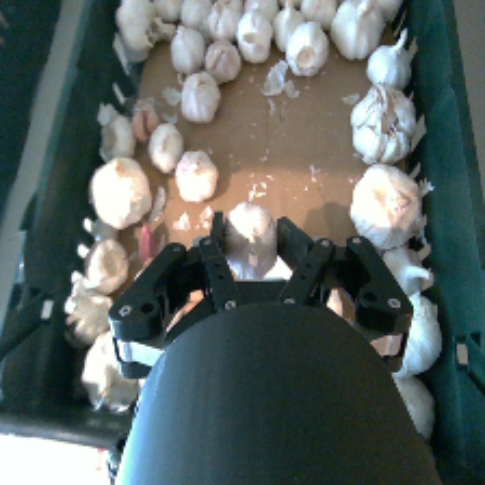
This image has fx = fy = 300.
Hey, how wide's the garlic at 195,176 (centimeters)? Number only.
3.9
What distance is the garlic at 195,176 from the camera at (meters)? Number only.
0.271
